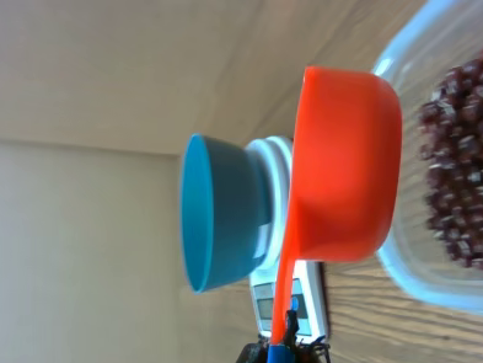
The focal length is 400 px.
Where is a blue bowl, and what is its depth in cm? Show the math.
Pixel: (225, 202)
Endpoints: (226, 143), (226, 283)
Size in pixels = 283 - 143 = 140 px
Real size ~ 13.6 cm
Depth = focal length * real size / size in pixels = 400 * 13.6 / 140 = 38.9 cm
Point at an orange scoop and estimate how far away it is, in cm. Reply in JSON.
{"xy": [348, 124], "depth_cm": 10.6}
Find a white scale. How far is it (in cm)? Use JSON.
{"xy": [272, 148], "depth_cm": 40.5}
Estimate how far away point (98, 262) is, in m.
1.05
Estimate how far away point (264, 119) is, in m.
0.52
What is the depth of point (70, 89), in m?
0.74
